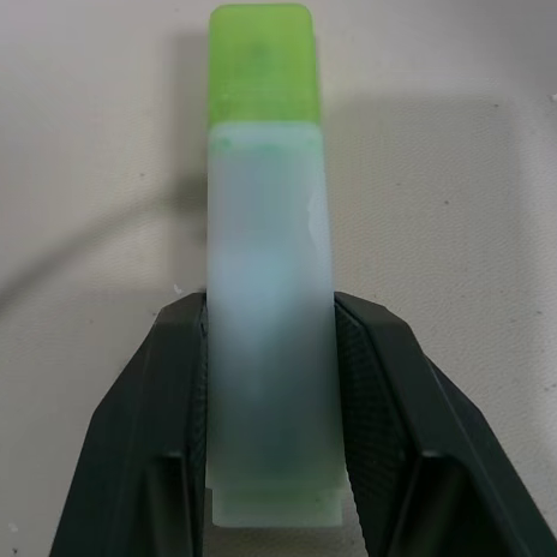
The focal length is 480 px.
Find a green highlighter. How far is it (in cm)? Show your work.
Location: (265, 293)
Endpoints: (208, 265), (330, 265)
Size in the image = 330 − 208 = 122 px
Real size ≈ 2.4 cm
Distance from the camera = focal length × real size ÷ size in the image = 480 × 2.4 ÷ 122 = 9.4 cm
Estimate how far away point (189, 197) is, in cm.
10.6
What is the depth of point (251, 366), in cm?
8.5
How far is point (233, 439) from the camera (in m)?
0.083
